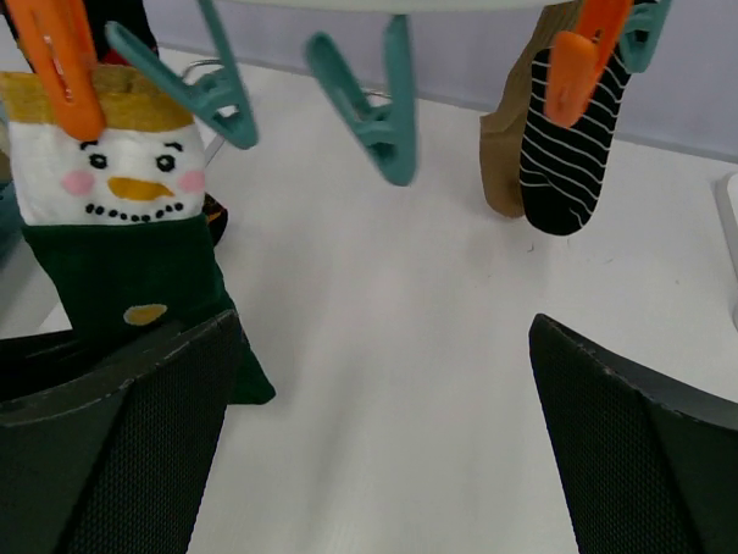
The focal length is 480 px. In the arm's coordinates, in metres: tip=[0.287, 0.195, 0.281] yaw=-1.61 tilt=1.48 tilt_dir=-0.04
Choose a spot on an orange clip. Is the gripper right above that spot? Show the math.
Orange clip: at (44, 3)
Spot straight below the gripper: (377, 484)
Error right in the image ≈ -0.105 m
Error up in the image ≈ 0.077 m
Image right, in the arm's axes = (cos(yaw), sin(yaw)) = (cos(-1.61), sin(-1.61)) = (-0.039, -0.999)
Image up, in the arm's axes = (-sin(yaw), cos(yaw)) = (0.999, -0.039)
Move = error right × image right + error up × image up = -0.105 × (-0.039, -0.999) + 0.077 × (0.999, -0.039) = (0.081, 0.102) m
Target = tip + move = (0.287, 0.195) + (0.081, 0.102) = (0.368, 0.297) m
Distance to move = √(0.081² + 0.102²) = 0.130 m
Lined up (within 0.02 m)? 0.130 ≥ 0.02, so no
